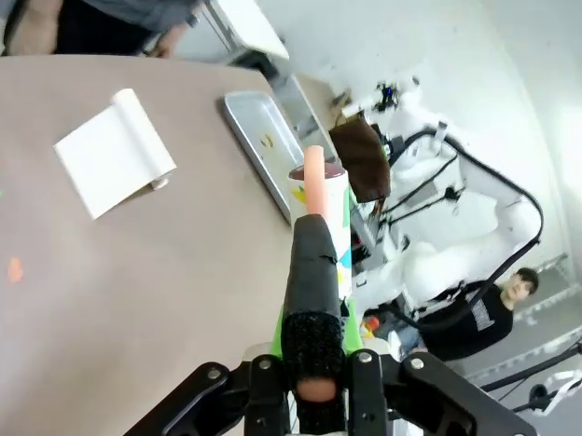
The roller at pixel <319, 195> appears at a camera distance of 6.9 in.
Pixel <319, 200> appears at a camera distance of 6.8 in.
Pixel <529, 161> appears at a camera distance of 128.2 in.
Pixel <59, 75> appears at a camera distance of 13.7 in.
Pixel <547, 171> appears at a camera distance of 125.5 in.
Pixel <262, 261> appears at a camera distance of 24.1 in.
